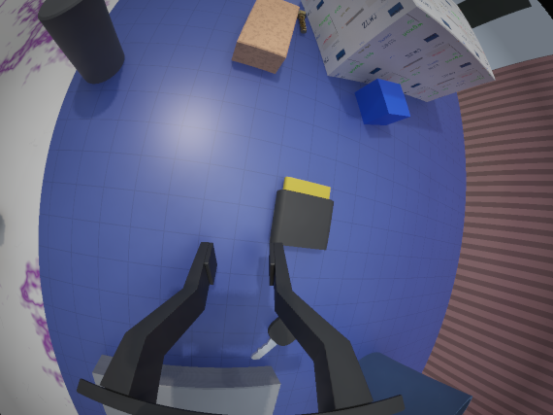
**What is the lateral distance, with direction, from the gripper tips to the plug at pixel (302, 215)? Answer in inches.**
right by 1.3

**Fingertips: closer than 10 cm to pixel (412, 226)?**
Nope.

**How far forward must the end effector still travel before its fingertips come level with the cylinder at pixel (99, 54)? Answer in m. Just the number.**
0.034

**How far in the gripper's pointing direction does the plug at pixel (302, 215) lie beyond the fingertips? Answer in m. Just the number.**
0.027

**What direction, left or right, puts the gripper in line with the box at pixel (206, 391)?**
left

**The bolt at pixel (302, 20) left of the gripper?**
Nope.

